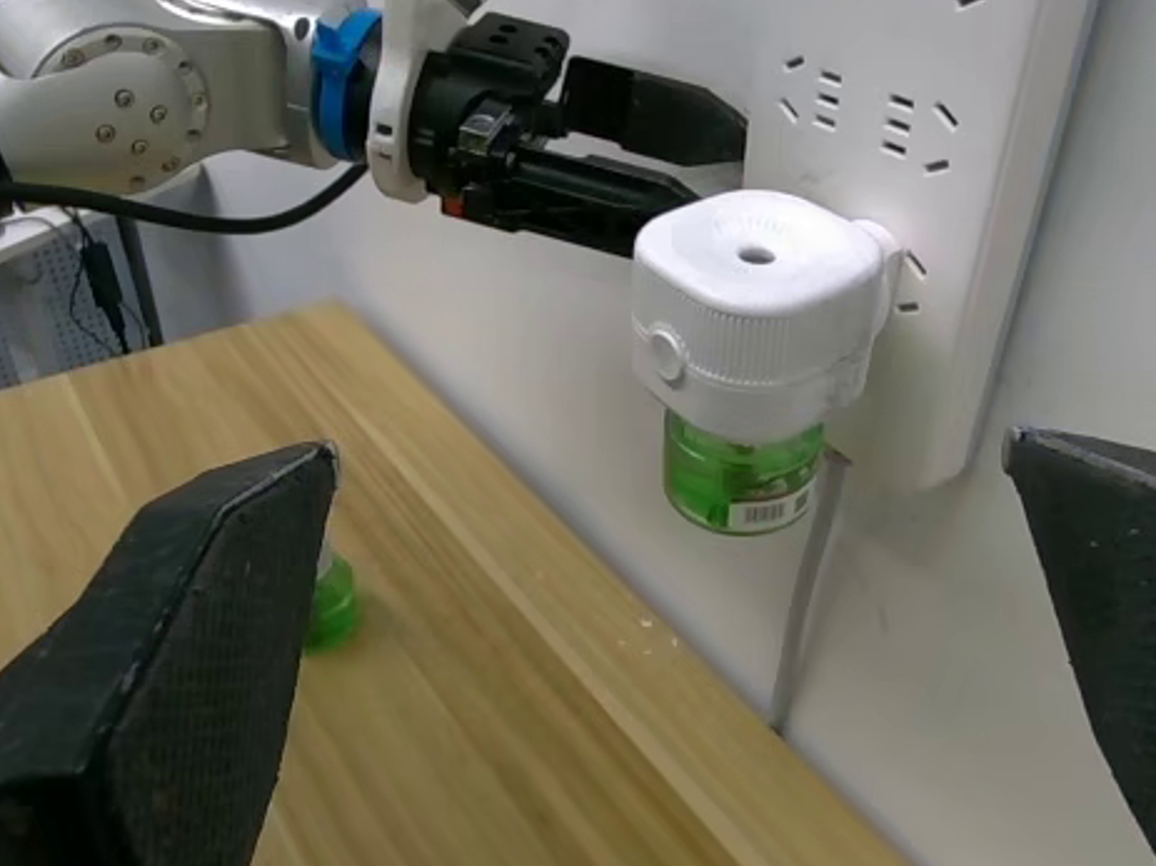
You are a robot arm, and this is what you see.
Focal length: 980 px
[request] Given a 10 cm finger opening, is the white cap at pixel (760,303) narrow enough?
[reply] Yes.
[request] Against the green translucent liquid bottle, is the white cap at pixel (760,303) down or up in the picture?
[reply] Up.
